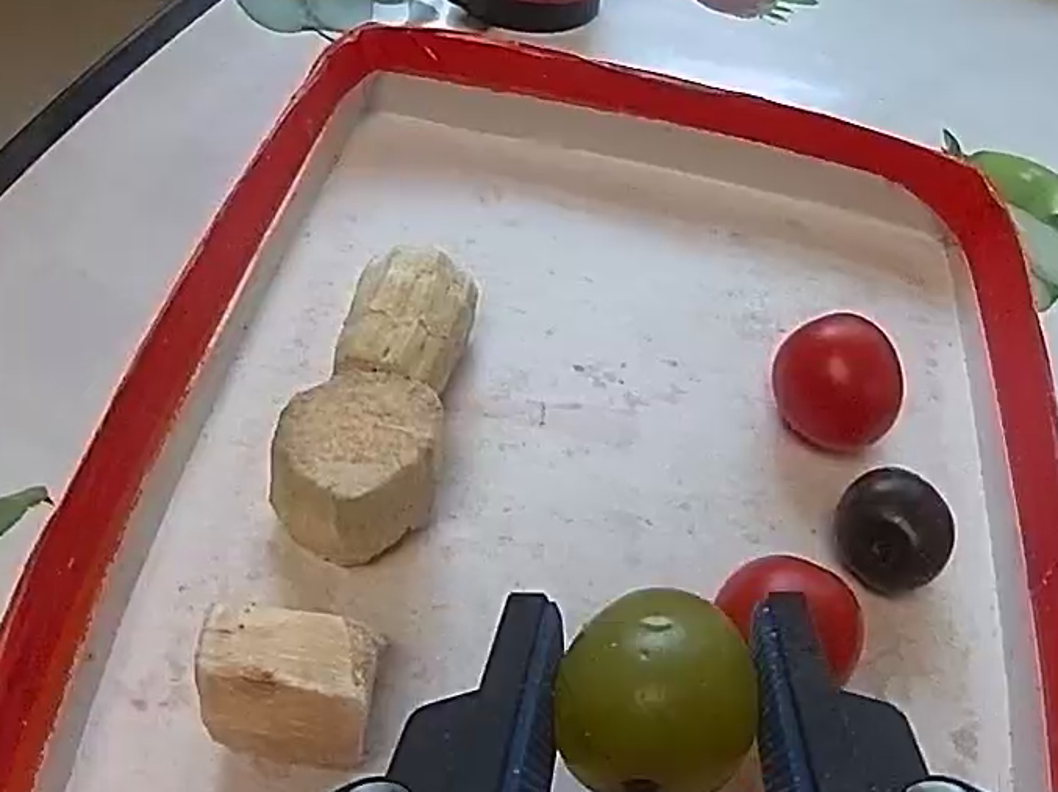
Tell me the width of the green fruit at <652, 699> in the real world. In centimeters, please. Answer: approximately 2.7 cm
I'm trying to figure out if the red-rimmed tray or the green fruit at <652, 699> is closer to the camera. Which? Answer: the green fruit
